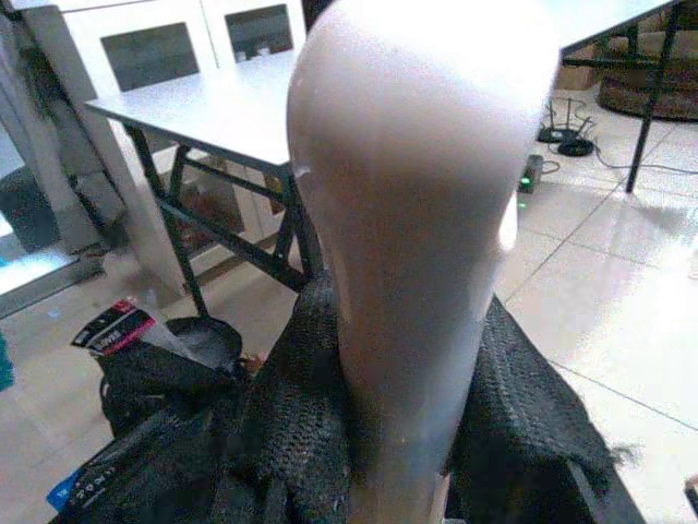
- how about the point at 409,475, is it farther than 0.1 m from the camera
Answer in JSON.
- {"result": false}
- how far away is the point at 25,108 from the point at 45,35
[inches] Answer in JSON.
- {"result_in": 8.7}
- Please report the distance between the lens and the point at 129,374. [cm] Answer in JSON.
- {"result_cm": 78.9}
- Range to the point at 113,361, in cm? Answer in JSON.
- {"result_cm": 80.4}
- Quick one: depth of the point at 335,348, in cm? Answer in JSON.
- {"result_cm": 6.8}
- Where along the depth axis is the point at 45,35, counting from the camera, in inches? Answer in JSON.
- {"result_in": 43.6}
